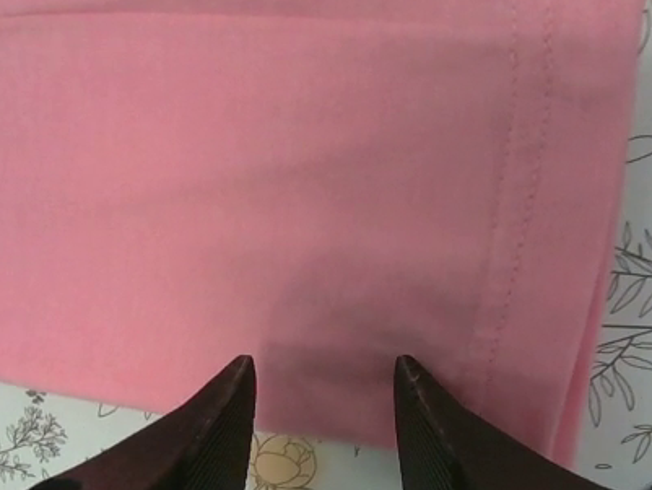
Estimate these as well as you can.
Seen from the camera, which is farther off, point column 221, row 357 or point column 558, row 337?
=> That would be point column 221, row 357.
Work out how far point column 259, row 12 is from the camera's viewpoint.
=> Roughly 14.8cm.
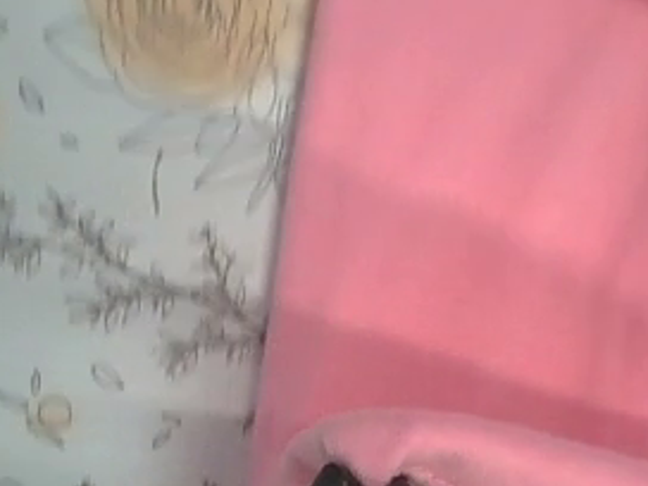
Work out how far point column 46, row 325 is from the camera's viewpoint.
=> Roughly 20.4cm.
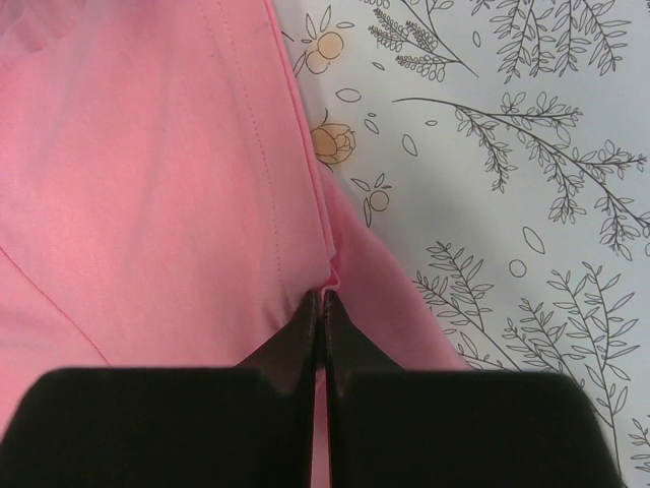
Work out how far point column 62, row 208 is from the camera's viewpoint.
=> Roughly 17.9cm.
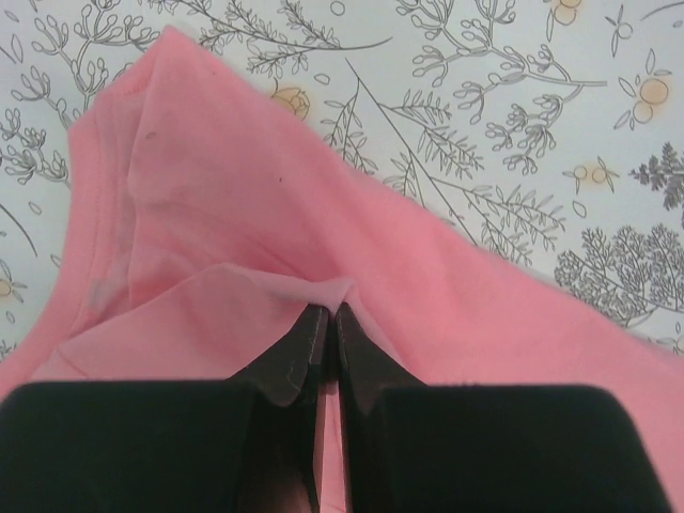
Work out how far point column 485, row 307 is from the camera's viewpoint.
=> Roughly 19.5cm.
